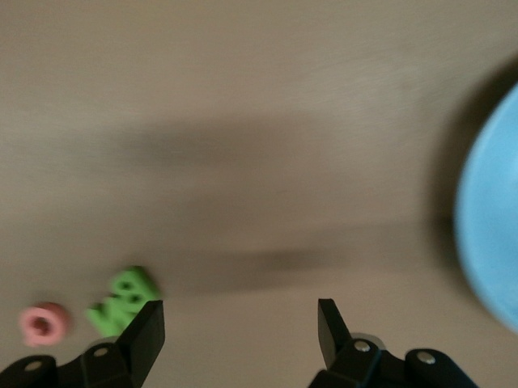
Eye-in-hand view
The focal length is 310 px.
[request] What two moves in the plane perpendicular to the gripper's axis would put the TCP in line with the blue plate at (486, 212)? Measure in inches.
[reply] Move the gripper 5.8 in to the right and 1.8 in up.
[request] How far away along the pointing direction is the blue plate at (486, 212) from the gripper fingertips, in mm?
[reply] Around 28 mm forward.
